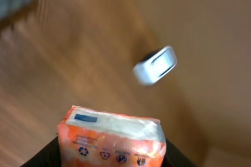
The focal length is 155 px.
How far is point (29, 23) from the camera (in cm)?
37.9
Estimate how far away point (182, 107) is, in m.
0.765
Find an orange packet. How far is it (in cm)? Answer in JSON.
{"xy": [111, 142], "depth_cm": 6.5}
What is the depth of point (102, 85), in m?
0.503
